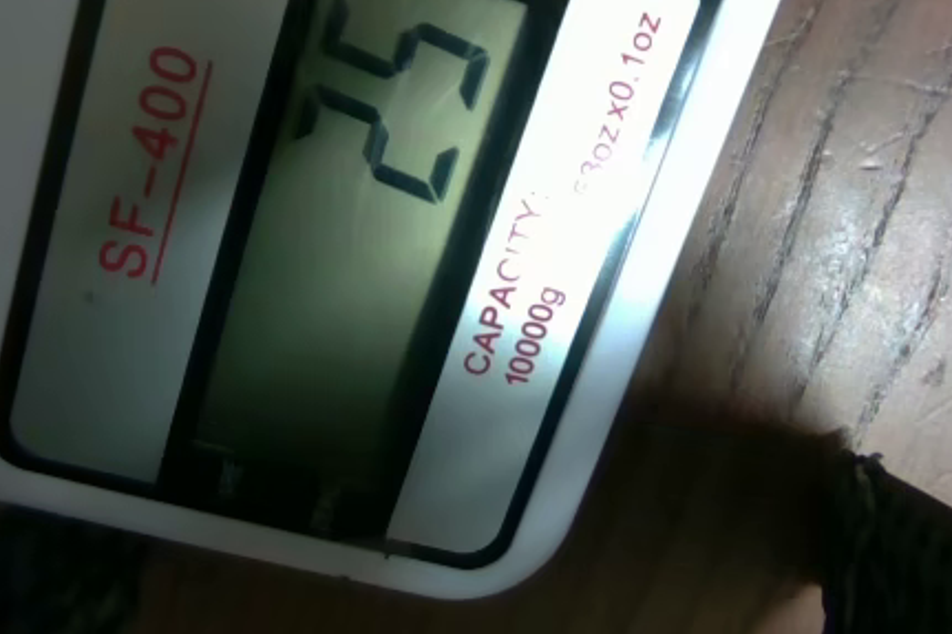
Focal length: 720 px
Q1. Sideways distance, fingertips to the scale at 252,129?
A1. 2 centimeters to the left.

